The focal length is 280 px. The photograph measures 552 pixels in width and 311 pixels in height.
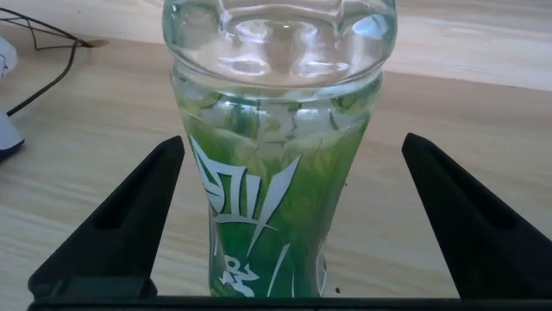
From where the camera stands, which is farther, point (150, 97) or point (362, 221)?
point (150, 97)

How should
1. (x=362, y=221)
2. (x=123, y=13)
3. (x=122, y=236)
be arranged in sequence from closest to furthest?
(x=122, y=236) < (x=362, y=221) < (x=123, y=13)

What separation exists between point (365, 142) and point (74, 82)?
42.7cm

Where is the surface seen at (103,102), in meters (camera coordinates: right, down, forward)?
(-0.232, -0.070, 0.378)

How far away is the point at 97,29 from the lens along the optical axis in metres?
0.58

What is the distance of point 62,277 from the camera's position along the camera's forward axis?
0.06 meters

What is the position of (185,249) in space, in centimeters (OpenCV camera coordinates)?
(-6.9, 7.2, 21.4)

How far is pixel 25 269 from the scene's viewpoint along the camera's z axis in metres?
0.20

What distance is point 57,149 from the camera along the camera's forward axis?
302 millimetres

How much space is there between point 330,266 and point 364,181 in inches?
3.79

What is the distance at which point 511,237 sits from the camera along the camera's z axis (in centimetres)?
7.3

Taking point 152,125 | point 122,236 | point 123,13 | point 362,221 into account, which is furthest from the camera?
point 123,13

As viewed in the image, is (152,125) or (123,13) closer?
(152,125)

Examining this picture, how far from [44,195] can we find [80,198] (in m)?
0.04

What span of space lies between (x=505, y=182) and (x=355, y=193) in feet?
0.50

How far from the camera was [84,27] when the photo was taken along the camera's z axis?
581 mm

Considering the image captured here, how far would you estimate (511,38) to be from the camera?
0.40m

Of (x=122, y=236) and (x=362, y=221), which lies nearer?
(x=122, y=236)

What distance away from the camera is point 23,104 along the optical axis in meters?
0.36

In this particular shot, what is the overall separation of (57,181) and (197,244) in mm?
161

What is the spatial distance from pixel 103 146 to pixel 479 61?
1.720 ft

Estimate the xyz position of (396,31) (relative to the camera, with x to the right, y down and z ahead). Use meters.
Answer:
(0.181, -0.185, 0.425)

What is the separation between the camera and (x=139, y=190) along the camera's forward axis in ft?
0.29
